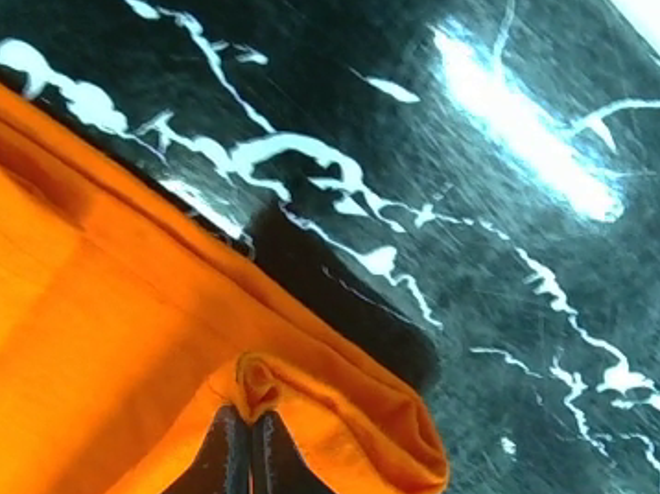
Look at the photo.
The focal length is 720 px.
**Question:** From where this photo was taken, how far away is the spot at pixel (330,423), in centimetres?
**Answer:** 17.6 cm.

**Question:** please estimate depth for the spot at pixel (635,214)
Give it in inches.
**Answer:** 6.4 in.

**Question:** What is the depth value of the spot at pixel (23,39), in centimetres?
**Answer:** 14.2 cm.

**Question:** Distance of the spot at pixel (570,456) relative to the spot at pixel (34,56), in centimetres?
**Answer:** 16.8 cm.

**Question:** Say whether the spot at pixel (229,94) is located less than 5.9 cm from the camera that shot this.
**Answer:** No.

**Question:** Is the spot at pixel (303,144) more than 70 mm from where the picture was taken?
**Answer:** Yes.

